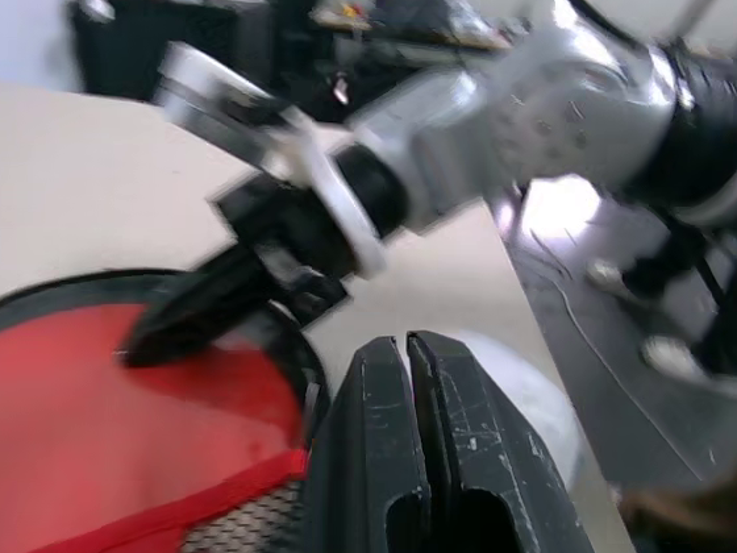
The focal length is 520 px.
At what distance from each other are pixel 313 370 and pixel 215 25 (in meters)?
0.82

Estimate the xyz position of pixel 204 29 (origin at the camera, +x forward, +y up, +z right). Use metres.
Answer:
(0.874, 0.419, -0.277)

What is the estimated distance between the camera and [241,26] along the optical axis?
0.87 metres

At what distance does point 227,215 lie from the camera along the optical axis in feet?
0.65

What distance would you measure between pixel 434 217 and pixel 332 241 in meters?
0.05

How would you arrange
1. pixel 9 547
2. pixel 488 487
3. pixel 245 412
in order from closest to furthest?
pixel 488 487 → pixel 9 547 → pixel 245 412

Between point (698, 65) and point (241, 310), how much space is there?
21.1cm

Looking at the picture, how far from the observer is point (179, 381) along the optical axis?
0.22m

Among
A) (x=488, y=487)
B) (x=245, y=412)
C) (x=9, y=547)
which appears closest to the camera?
(x=488, y=487)

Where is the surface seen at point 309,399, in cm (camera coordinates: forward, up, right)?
(21.9, -5.3, -2.5)

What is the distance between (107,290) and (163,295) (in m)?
0.07

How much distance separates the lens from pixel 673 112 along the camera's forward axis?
0.673 feet

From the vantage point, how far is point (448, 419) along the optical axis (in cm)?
6.8

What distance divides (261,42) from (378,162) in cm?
84.6

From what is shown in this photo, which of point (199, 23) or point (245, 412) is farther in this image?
point (199, 23)

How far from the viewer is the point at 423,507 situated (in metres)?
0.06

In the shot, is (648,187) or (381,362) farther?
(648,187)

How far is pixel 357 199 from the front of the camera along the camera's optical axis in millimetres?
207

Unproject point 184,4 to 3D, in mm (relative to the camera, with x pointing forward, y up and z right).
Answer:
(859, 455, -306)

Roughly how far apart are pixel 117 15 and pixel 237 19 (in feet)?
0.70

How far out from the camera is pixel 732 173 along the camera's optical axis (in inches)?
8.69

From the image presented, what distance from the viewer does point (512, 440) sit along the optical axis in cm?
6.6
